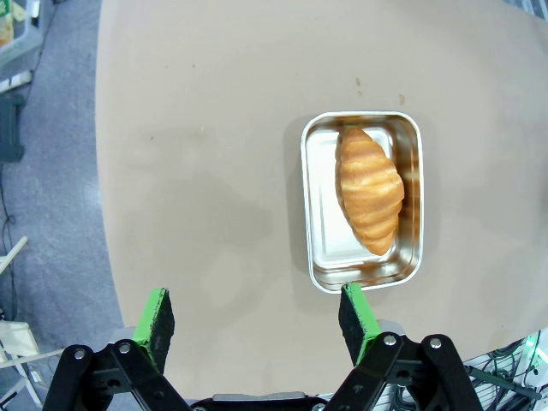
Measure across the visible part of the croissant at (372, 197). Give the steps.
True span: about 13.1 cm
Endpoints: (341, 134), (393, 238)
Span in pixels = sqrt((393 - 341)^2 + (238 - 134)^2) = 116 px
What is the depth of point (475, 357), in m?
0.412
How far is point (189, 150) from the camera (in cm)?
34.3
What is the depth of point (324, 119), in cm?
32.5
